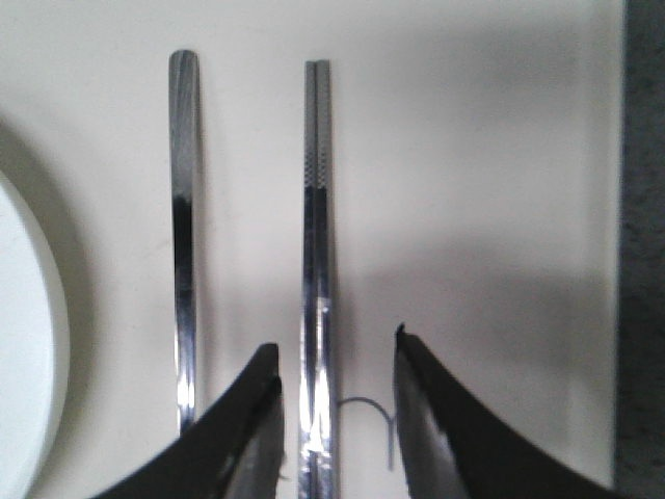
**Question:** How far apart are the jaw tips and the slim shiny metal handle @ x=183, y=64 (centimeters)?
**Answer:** Something like 11.7 cm.

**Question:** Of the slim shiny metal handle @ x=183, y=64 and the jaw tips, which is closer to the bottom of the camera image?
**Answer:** The jaw tips are closer to the bottom edge than the slim shiny metal handle @ x=183, y=64.

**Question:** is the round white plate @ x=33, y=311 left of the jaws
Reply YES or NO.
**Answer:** YES.

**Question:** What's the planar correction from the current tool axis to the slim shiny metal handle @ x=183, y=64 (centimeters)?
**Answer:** Go 5.2 cm to the left and 6.4 cm up.

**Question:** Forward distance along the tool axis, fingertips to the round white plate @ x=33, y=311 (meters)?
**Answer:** That'd be 0.056 m.

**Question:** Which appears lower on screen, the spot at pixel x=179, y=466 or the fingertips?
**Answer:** In the frame, the spot at pixel x=179, y=466 appears lower than the fingertips.

